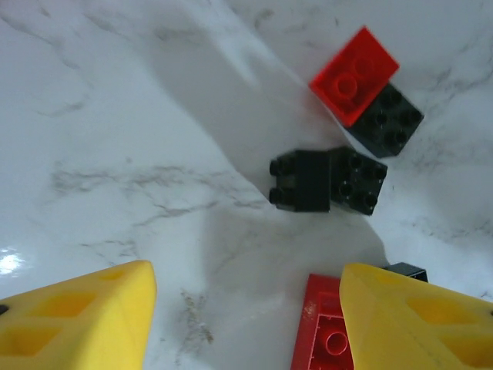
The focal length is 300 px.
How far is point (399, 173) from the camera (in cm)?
19.8
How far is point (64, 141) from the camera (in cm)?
15.6
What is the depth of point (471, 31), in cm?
21.0
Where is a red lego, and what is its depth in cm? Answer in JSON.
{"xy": [360, 71], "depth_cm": 17.0}
